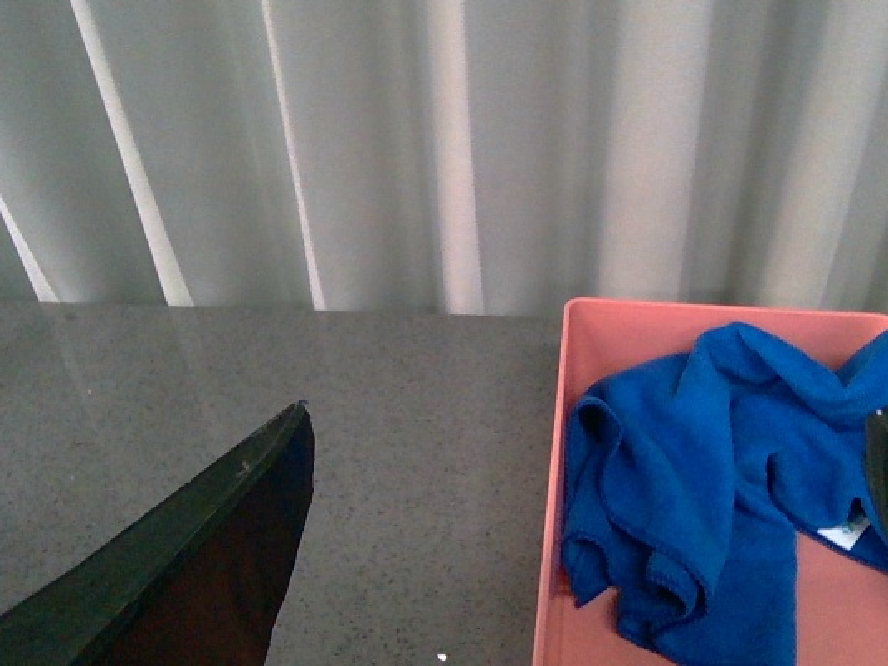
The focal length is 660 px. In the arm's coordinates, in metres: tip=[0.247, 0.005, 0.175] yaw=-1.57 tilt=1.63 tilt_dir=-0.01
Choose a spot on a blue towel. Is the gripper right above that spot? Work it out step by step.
Blue towel: at (731, 450)
Where the gripper would land: below the image
Offset right in the image ~ 0.122 m
Offset up in the image ~ 0.251 m
Image right, in the arm's axes = (cos(yaw), sin(yaw)) = (cos(-1.57), sin(-1.57)) = (0.001, -1.000)
Image up, in the arm's axes = (-sin(yaw), cos(yaw)) = (1.000, 0.001)
Move = offset right * image right + offset up * image up = 0.122 * (0.001, -1.000) + 0.251 * (1.000, 0.001) = (0.251, -0.122) m
Target = tip + move = (0.247, 0.005) + (0.251, -0.122) = (0.498, -0.117) m
Length of the move = sqrt(0.251**2 + (-0.122)**2) = 0.279 m
Lined up (within 0.02 m)? 0.279 >= 0.02, so no
